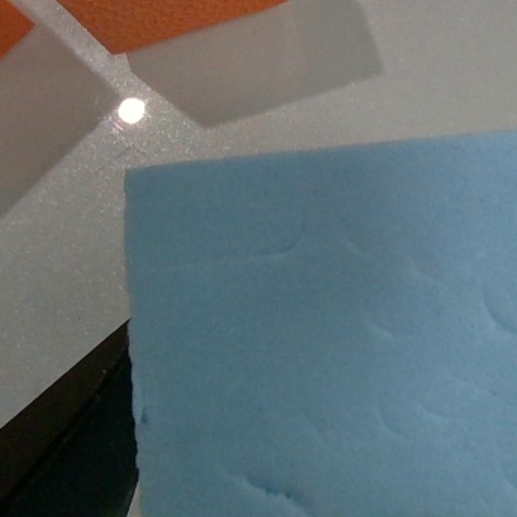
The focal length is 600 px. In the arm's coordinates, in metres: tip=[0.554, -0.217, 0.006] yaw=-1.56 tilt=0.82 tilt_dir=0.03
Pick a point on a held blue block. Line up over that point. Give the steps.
Held blue block: pixel (453, 313)
Going straight down, the gripper lands at: (397, 298)
Error right in the picture ≈ 0.003 m
Error up in the picture ≈ -0.005 m
Picture right, in the arm's axes = (cos(yaw), sin(yaw)) = (cos(-1.56), sin(-1.56)) = (0.011, -1.000)
Picture up, in the arm's axes = (-sin(yaw), cos(yaw)) = (1.000, 0.011)
Move = error right × picture right + error up × picture up = 0.003 × (0.011, -1.000) + (-0.005) × (1.000, 0.011) = (-0.005, -0.003) m
Goal = tip + move = (0.554, -0.217) + (-0.005, -0.003) = (0.549, -0.220) m
Length of the move = √((-0.005)² + (-0.003)²) = 0.006 m
Already lined up (within 0.02 m)? 0.006 < 0.02, so yes
